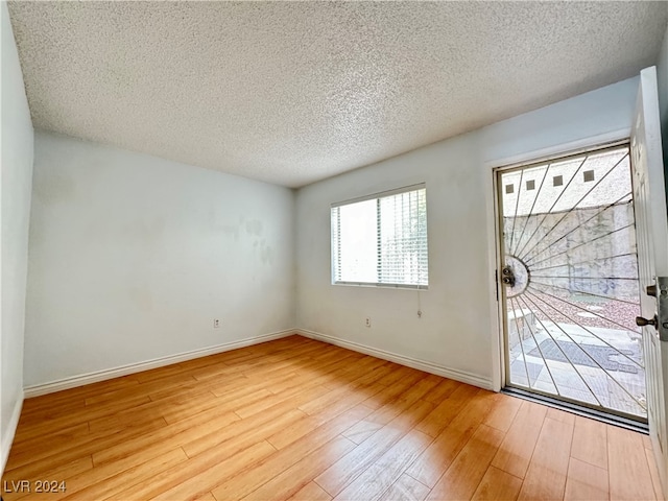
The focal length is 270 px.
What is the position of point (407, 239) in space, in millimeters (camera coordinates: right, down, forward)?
(846, -126, 3113)

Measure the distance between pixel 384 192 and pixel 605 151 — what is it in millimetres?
1904

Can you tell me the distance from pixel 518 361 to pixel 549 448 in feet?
3.06

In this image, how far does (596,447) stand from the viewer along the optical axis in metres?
1.63

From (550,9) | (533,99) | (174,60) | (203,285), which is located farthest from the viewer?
(203,285)

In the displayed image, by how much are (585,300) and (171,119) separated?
12.1 ft

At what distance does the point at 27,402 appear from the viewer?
2.26m

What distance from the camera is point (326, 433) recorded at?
1.80 meters

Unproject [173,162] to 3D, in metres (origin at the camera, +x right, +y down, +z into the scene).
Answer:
(-1.92, -1.06, 3.24)

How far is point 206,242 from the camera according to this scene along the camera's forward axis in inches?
137

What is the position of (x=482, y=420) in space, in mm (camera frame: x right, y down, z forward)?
(1055, 1203, 1922)

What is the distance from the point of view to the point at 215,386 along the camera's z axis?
99.7 inches

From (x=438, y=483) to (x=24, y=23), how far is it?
123 inches

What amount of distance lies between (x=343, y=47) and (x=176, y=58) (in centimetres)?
100

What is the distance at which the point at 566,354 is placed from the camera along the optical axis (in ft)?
7.43

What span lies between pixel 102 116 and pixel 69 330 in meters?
1.97

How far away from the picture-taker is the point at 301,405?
218cm

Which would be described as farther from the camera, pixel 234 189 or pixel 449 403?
pixel 234 189

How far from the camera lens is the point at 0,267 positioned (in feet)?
4.83

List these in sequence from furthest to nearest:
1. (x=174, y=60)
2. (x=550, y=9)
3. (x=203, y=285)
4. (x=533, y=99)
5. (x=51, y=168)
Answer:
(x=203, y=285) > (x=51, y=168) > (x=533, y=99) > (x=174, y=60) > (x=550, y=9)

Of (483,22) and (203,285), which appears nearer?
(483,22)

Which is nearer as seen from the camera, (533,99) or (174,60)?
(174,60)

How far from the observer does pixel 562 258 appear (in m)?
2.22
